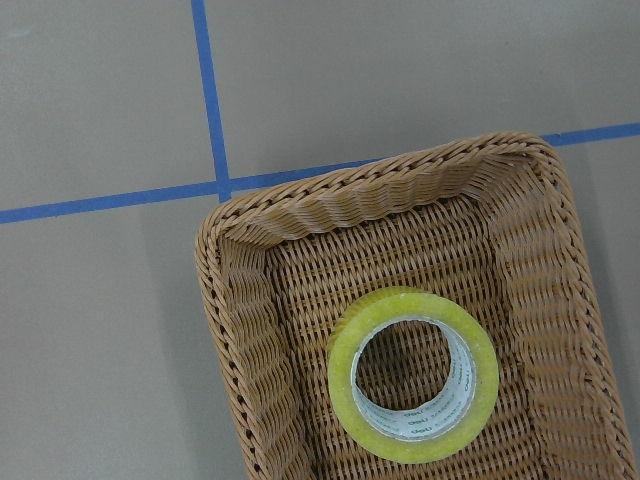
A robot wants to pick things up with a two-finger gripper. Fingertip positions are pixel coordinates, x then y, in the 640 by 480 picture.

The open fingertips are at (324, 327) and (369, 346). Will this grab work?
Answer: Yes

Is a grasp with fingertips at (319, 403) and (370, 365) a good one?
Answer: Yes

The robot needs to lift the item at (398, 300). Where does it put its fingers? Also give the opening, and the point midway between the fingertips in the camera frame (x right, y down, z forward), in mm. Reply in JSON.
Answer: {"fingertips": [[326, 416], [374, 385]], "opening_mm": 41, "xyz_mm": [22, 115, 336]}

